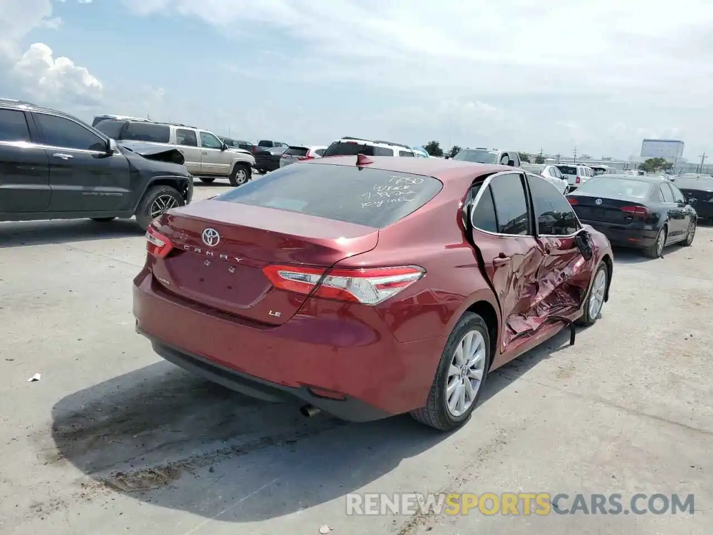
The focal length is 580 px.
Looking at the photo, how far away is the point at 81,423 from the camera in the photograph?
3438mm

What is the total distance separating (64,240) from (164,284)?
221 inches

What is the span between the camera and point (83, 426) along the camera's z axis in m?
3.40

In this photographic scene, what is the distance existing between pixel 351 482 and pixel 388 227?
4.54 ft

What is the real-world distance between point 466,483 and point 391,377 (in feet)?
2.46

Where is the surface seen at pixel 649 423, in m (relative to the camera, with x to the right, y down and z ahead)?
(2.04, 1.08, 4.07)

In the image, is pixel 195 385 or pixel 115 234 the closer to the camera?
pixel 195 385

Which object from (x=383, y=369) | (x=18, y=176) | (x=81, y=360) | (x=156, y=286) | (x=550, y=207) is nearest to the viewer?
(x=383, y=369)

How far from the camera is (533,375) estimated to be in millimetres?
4793

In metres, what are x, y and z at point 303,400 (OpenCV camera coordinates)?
(-0.27, 0.67, 2.95)

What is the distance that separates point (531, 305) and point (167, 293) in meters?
2.78

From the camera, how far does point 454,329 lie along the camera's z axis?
3.42m

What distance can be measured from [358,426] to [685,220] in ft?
36.9

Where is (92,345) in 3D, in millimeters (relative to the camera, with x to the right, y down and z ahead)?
(-2073, 615, 4594)

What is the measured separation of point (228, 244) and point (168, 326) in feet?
2.13

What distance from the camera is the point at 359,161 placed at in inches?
168

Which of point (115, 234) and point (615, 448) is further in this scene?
point (115, 234)

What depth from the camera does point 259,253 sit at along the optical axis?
300 centimetres

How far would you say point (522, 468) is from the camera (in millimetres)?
3359

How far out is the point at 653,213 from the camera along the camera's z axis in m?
10.6

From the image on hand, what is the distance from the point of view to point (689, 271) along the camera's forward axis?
10.0 m

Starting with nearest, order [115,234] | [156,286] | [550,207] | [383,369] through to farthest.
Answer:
1. [383,369]
2. [156,286]
3. [550,207]
4. [115,234]

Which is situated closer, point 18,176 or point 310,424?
point 310,424
